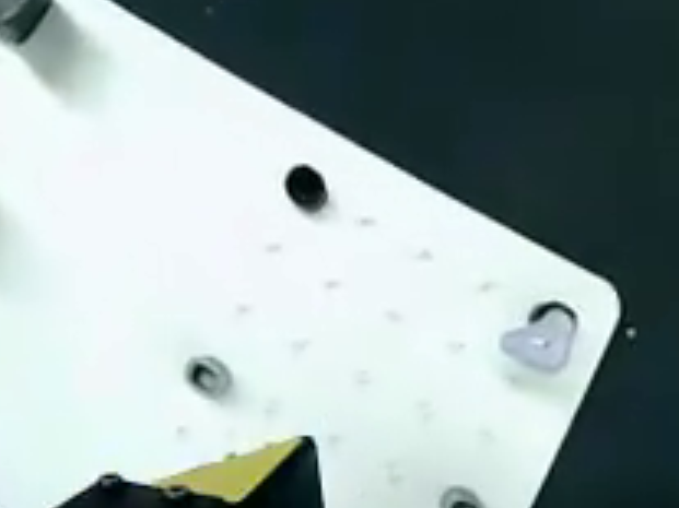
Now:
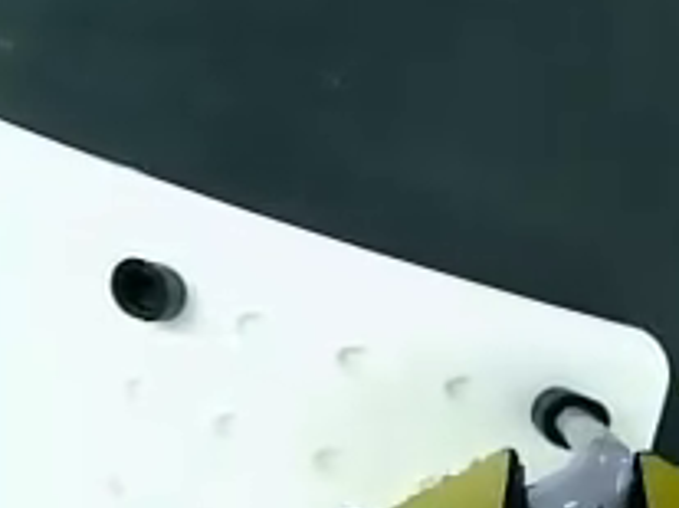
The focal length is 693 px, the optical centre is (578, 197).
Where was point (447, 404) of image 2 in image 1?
[478, 297]
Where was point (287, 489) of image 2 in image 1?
[358, 336]
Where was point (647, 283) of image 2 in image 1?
[617, 256]
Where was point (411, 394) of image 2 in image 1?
[459, 288]
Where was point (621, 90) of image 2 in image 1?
[622, 132]
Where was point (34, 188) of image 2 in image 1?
[231, 110]
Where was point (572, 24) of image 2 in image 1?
[598, 85]
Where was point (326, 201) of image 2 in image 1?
[425, 163]
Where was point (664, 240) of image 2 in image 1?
[633, 232]
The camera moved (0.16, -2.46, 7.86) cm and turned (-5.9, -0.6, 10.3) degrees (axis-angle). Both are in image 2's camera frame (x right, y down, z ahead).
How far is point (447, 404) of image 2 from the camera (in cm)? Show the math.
Same point in image 1: (478, 297)
Lens distortion: too large to triangulate
Depth by eye ≈ 12.2 cm
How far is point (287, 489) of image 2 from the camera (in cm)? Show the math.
Same point in image 1: (358, 336)
Lens distortion: too large to triangulate
Depth by eye ≈ 11.1 cm
